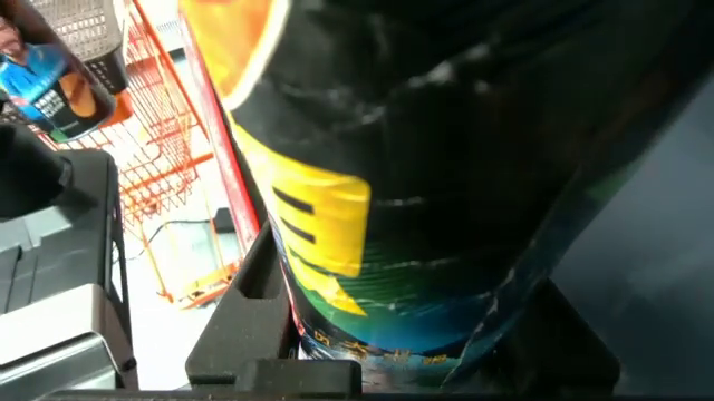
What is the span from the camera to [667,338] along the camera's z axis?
183 mm

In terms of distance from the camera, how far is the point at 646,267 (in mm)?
206

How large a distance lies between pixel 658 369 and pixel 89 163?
1.805 ft

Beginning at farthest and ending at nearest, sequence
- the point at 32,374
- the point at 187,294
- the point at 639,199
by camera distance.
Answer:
the point at 187,294, the point at 32,374, the point at 639,199

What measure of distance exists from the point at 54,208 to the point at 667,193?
54.6 cm

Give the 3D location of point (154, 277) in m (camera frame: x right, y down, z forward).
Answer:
(-0.662, 0.259, 1.197)

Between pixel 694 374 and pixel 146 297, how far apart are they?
53.55 inches

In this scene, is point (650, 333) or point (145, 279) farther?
point (145, 279)

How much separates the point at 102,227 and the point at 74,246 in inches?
1.17

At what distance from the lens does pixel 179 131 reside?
0.930 m

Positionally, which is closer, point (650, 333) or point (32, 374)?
point (650, 333)

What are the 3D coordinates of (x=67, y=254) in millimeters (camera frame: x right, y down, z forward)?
(-288, 55, 363)

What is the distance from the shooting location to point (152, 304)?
1.186 meters

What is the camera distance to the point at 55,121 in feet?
1.030

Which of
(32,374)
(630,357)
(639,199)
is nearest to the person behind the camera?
(630,357)

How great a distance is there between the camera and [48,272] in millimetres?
351

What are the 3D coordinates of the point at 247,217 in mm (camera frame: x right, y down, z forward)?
(-76, 13, 255)

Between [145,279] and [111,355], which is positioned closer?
[111,355]

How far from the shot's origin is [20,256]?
368mm

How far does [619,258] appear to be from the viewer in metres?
0.211

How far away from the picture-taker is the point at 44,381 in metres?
0.307

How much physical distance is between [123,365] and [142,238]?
3.567 feet

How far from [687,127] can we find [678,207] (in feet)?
0.226
